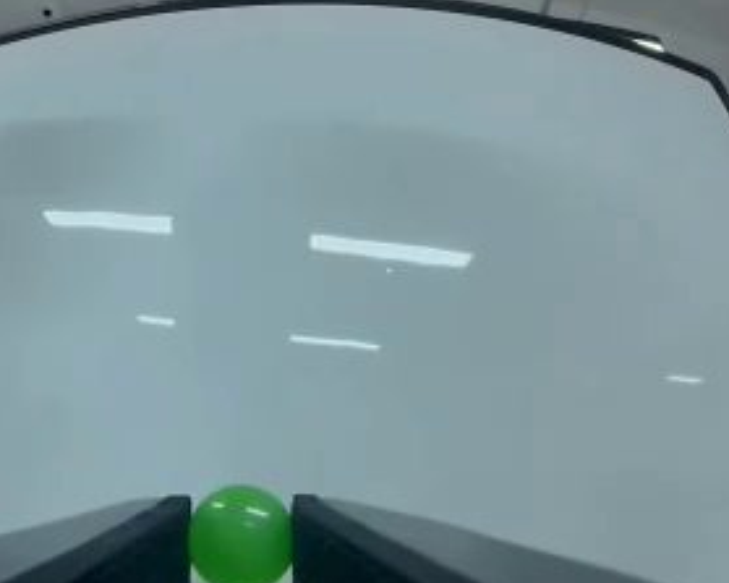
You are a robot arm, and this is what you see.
Please tell me the depth of the small green ball magnet near (241, 539) as seen from the camera. Answer: 94 mm.
Please tell me the depth of point (374, 341) as seen from the camera. Answer: 193 mm.
Please tell me the depth of point (471, 64) as seen from the camera. Answer: 285 mm.
Please tell me the depth of point (205, 124) as seen from the camera. Answer: 232 mm.
Please tell me the depth of point (184, 281) as seen from the camera. Answer: 190 mm.
